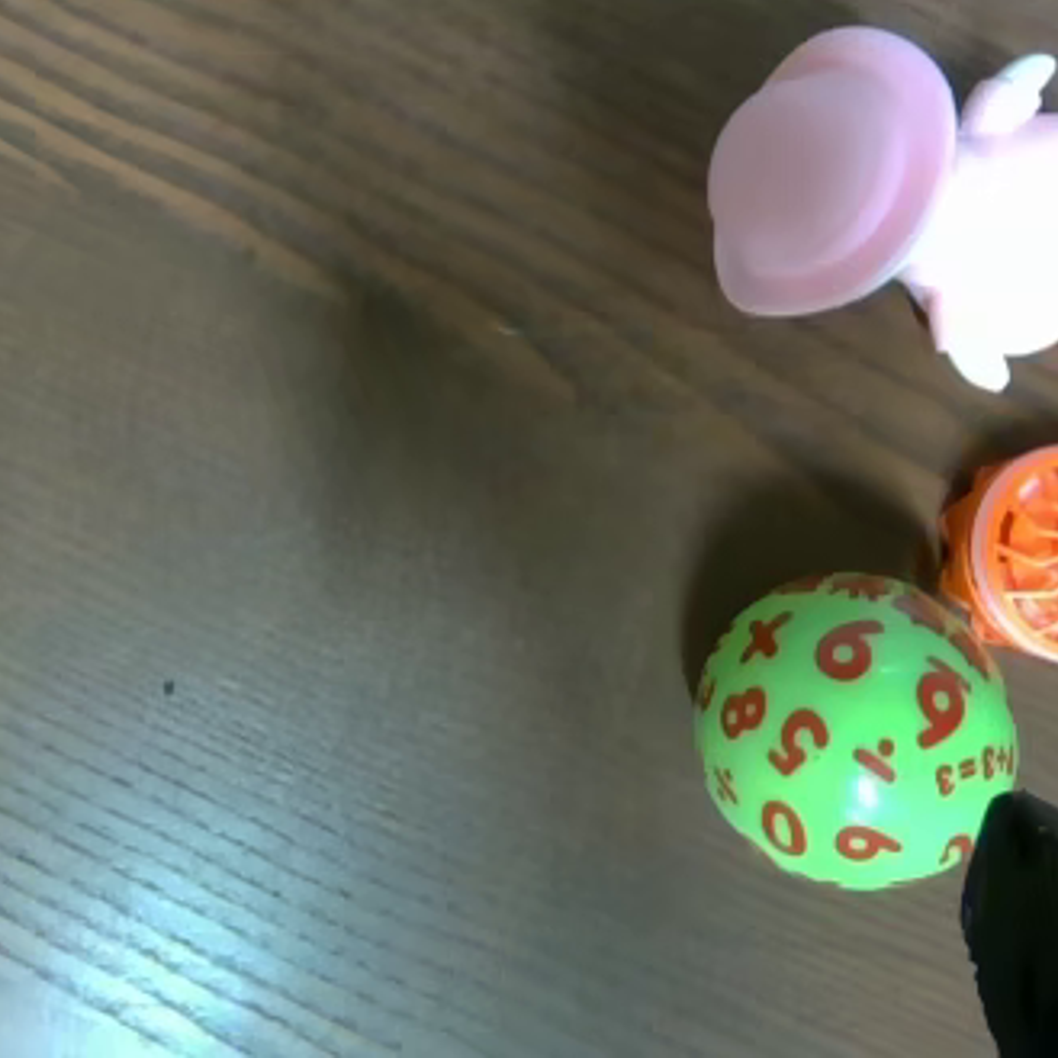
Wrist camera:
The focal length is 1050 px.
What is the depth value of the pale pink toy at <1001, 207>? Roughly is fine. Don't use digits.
Twenty-four centimetres

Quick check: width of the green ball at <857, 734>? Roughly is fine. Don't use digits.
Six centimetres

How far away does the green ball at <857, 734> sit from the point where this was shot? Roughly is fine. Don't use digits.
Twenty centimetres

